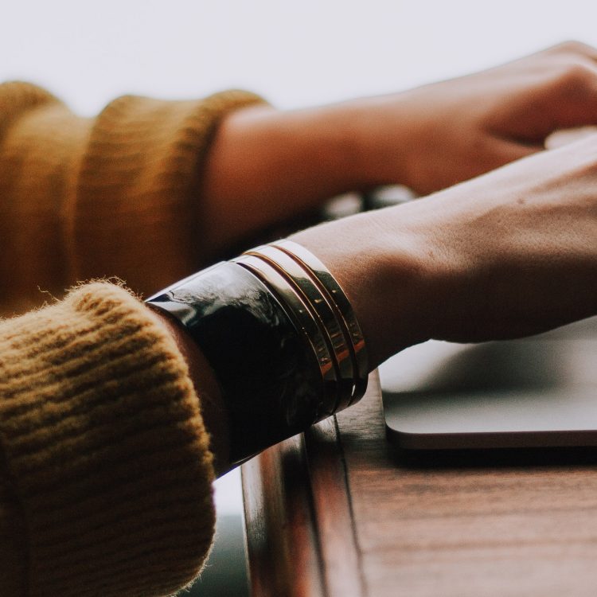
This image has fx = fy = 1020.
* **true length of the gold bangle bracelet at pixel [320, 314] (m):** 0.059
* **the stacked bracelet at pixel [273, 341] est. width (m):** 0.053
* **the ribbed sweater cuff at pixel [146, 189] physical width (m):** 0.103
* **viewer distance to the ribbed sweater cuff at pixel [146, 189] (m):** 0.550
